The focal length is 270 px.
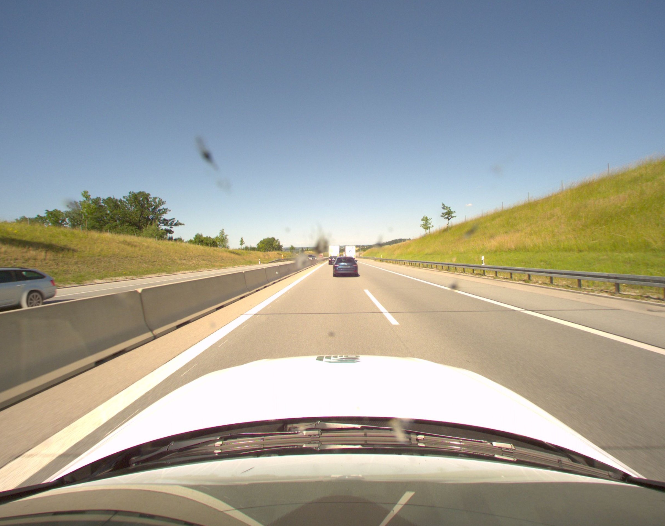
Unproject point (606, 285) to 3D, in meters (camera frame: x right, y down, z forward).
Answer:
(10.38, 0.82, 10.09)

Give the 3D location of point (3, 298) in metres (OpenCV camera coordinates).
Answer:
(-10.38, 1.10, 8.56)

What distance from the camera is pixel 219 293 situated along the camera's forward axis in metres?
8.77

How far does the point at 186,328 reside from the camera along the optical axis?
241 inches

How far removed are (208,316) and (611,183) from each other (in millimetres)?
29934

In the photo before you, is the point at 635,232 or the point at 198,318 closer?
the point at 198,318

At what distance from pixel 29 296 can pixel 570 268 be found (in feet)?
72.7

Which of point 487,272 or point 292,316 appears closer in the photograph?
point 292,316

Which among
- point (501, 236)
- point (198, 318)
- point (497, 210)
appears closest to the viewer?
point (198, 318)

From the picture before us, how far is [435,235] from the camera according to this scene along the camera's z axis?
4718 cm

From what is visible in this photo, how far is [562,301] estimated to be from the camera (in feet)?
27.3

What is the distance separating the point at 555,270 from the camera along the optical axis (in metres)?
11.3

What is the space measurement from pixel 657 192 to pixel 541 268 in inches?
346

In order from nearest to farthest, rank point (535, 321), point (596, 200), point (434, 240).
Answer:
point (535, 321) → point (596, 200) → point (434, 240)

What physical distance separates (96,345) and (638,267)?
1669cm

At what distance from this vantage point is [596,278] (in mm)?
9549

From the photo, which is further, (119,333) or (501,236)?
(501,236)

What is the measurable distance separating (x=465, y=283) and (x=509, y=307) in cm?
642

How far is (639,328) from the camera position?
518cm

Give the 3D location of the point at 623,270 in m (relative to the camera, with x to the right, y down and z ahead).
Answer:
(11.57, 0.27, 10.57)

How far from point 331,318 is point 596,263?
13.4 m

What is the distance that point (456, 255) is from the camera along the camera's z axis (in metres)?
27.5

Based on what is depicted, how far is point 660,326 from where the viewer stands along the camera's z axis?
17.7 ft
